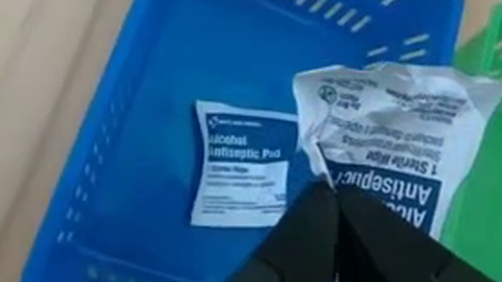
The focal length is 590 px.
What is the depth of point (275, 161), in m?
0.241
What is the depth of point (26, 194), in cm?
20.8
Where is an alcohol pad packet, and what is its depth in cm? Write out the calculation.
Position in the image: (394, 118)
Opposite edges: (294, 80), (471, 162)
Span in pixels = √((471 − 294)² + (162 − 80)²) = 195 px
Physical span ≈ 3.7 cm
Depth = focal length × physical span / span in pixels = 590 × 3.7 / 195 = 11.2 cm
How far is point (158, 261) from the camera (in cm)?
22.1
